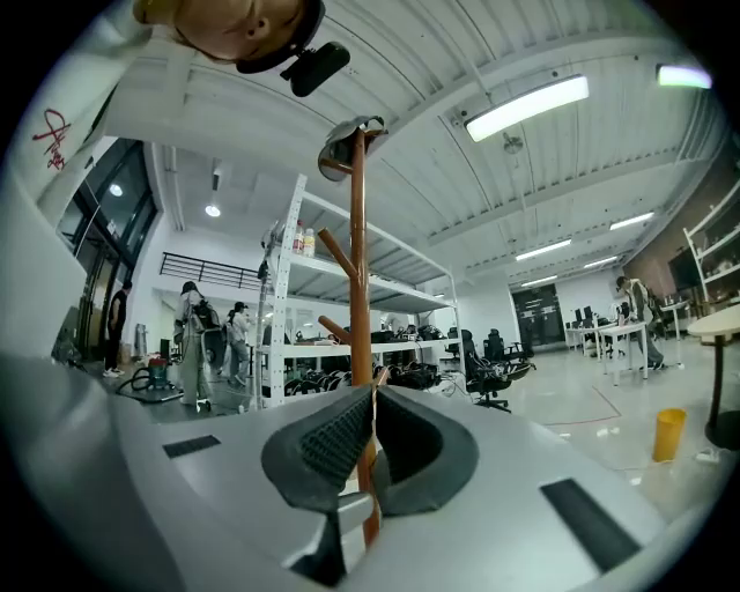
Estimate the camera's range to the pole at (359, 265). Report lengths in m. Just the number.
0.28
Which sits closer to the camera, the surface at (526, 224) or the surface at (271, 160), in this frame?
surface at (271, 160)
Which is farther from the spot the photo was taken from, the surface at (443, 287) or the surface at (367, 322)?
surface at (443, 287)
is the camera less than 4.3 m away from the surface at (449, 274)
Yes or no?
Yes.
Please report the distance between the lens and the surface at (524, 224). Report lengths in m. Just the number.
2.47
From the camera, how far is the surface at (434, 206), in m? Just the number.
2.29
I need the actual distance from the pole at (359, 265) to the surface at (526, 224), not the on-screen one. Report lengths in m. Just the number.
3.83
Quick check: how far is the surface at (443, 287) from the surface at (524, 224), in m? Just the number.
3.05
